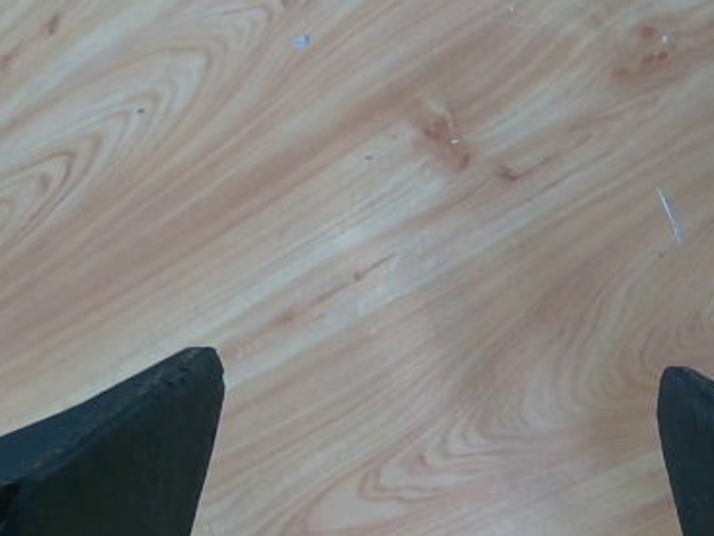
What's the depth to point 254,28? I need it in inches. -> 13.9
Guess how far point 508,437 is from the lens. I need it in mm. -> 302
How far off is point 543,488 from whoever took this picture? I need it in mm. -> 296
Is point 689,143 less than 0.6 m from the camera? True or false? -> True.
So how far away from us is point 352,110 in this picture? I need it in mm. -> 334
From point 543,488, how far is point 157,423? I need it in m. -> 0.213
